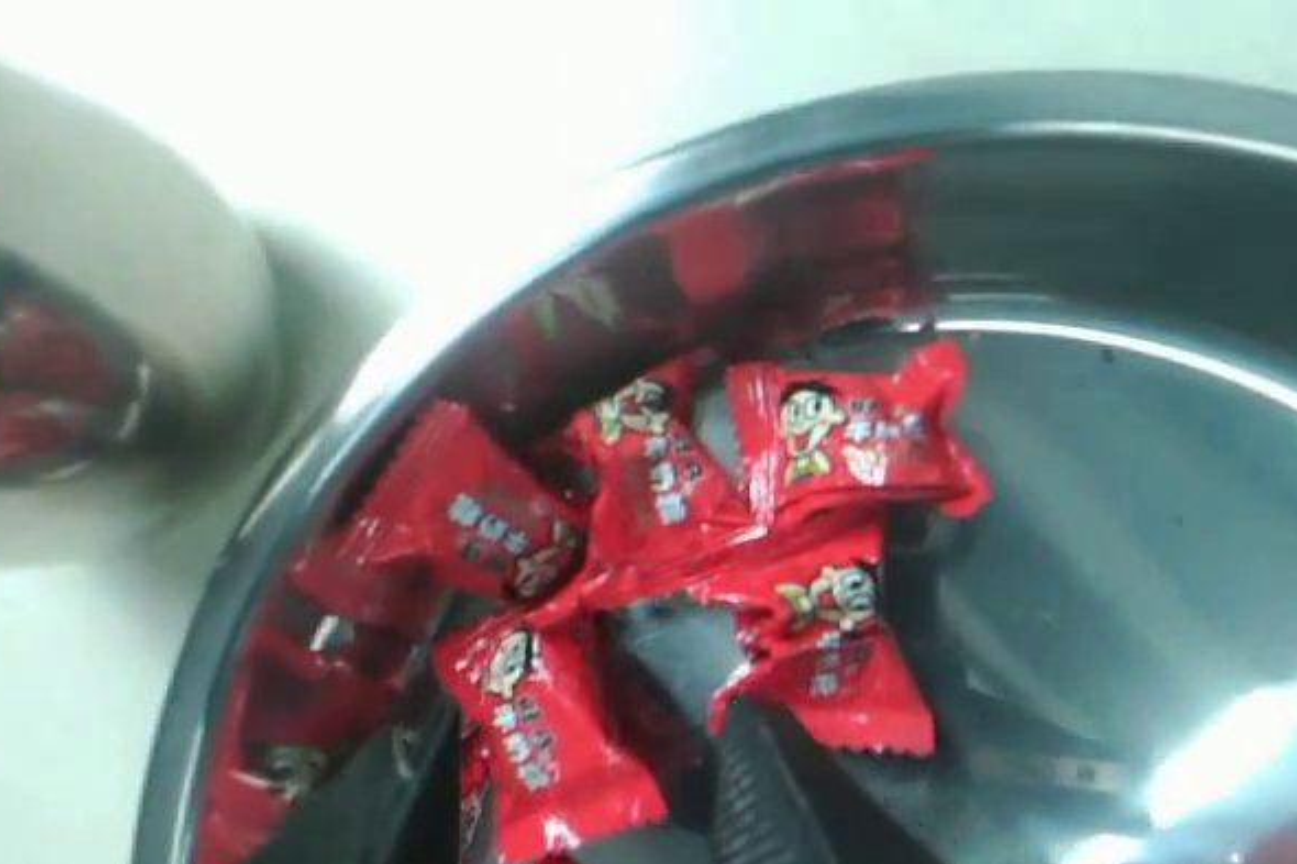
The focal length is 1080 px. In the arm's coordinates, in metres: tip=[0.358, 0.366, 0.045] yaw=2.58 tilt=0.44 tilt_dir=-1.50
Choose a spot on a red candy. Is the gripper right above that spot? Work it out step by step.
Red candy: pixel (570, 785)
Where the gripper would land: (678, 679)
Gap right in the picture ≈ -0.013 m
Gap up in the picture ≈ -0.014 m
Picture right, in the arm's axes = (cos(yaw), sin(yaw)) = (cos(2.58), sin(2.58)) = (-0.846, 0.533)
Picture up, in the arm's axes = (-sin(yaw), cos(yaw)) = (-0.533, -0.846)
Move = gap right × picture right + gap up × picture up = -0.013 × (-0.846, 0.533) + (-0.014) × (-0.533, -0.846) = (0.018, 0.005) m
Goal = tip + move = (0.358, 0.366) + (0.018, 0.005) = (0.376, 0.371) m
Distance to move = √(0.018² + 0.005²) = 0.019 m
Lined up (within 0.02 m)? 0.019 < 0.02, so yes
